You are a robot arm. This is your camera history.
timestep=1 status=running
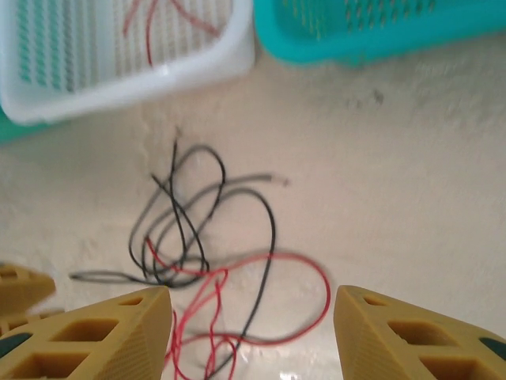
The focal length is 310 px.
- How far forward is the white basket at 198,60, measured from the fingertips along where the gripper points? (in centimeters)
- 16 centimeters.
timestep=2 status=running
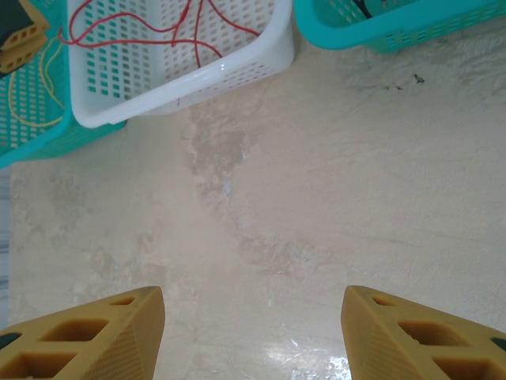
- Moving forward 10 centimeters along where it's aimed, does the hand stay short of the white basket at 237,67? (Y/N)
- Y.
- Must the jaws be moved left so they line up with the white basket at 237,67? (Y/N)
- Y.
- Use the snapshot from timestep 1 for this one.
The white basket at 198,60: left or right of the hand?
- Left.
